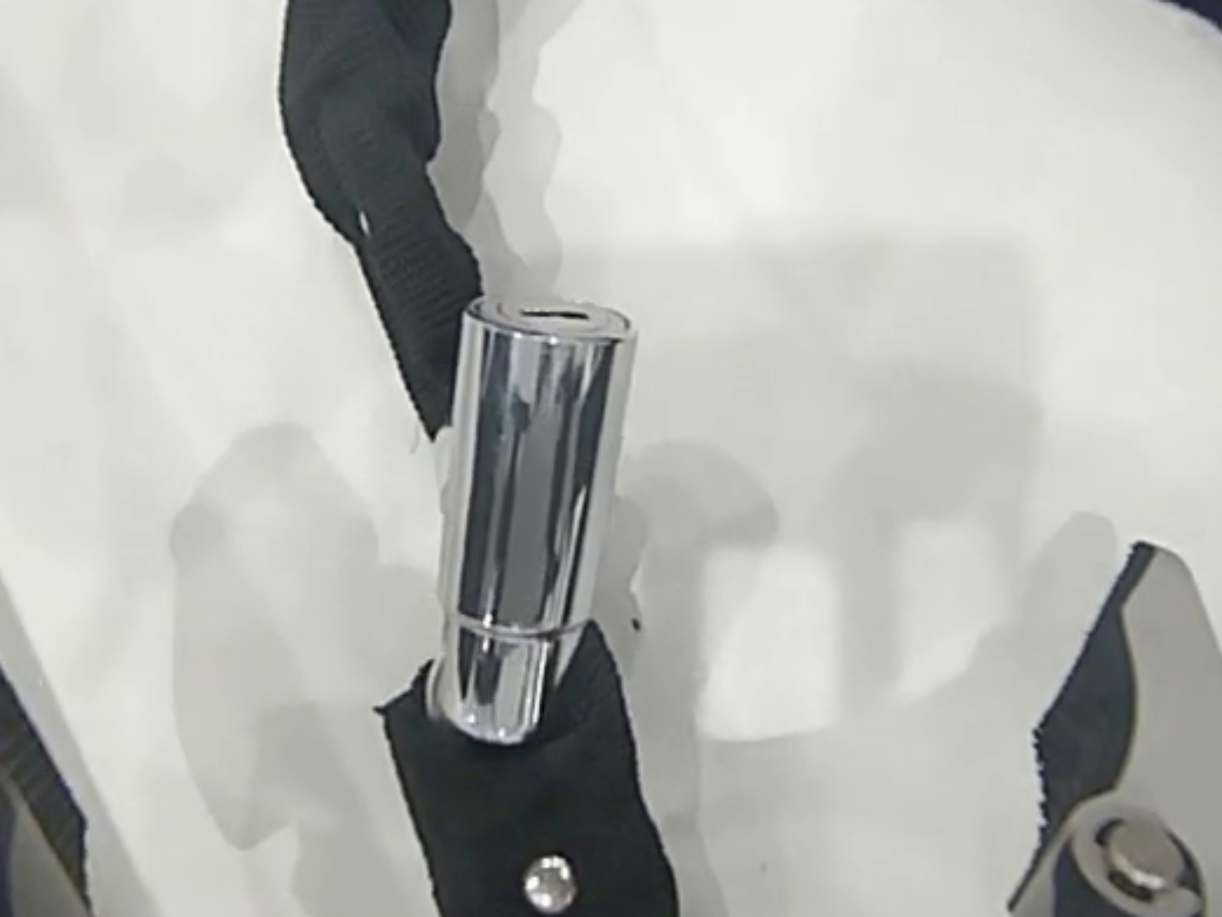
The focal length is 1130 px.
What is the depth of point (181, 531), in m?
0.168
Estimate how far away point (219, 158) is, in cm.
17.0
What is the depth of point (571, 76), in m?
0.158
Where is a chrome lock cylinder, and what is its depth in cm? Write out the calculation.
Pixel: (533, 437)
Opposite edges: (445, 512), (603, 534)
Apparent size = √((603 − 445)² + (534 − 512)²) = 160 px
Physical size ≈ 1.7 cm
Depth = focal length × physical size ÷ apparent size = 1130 × 1.7 ÷ 160 = 12.0 cm
